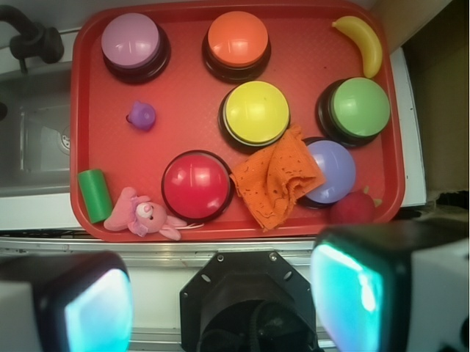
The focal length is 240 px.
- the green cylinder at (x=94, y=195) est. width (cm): 2.9
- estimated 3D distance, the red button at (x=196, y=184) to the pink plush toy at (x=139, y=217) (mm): 73
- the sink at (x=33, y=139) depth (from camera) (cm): 30.6
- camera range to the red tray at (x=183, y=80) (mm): 306
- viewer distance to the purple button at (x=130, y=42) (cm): 27.8
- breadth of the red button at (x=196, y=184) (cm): 7.8
